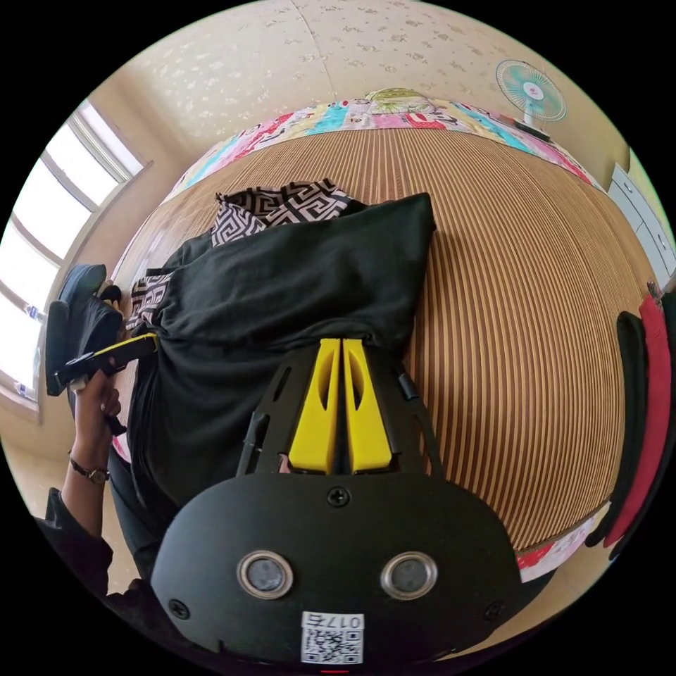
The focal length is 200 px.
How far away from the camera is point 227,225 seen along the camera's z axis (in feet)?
0.90

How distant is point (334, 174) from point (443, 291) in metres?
0.32

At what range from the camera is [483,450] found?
0.13 metres

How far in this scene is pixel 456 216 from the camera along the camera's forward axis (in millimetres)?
210

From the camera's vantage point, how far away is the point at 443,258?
0.631ft

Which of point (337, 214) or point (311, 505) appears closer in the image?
point (311, 505)

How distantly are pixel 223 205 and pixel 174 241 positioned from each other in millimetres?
264

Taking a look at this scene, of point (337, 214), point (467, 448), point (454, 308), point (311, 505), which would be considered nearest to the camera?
point (311, 505)

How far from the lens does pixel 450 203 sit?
22.0 centimetres

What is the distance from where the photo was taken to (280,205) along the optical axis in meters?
0.27

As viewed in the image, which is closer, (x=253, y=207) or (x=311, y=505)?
(x=311, y=505)

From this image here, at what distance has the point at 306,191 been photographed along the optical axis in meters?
0.25

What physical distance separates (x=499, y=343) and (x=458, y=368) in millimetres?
53

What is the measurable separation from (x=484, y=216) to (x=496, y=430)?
280mm

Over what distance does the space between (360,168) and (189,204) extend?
0.59 metres

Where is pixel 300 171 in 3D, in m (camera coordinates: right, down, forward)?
(-0.083, -0.376, 0.323)

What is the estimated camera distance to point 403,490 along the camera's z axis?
0.145ft

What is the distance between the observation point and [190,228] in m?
0.37

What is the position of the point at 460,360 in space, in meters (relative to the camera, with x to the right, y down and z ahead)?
(0.109, 0.014, 0.157)

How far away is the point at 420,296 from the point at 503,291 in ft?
0.33

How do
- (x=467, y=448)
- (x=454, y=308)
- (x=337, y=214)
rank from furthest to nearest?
(x=337, y=214), (x=454, y=308), (x=467, y=448)

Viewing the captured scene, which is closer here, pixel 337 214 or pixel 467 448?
pixel 467 448

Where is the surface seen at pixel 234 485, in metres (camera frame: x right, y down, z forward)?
(-0.030, 0.040, 0.043)
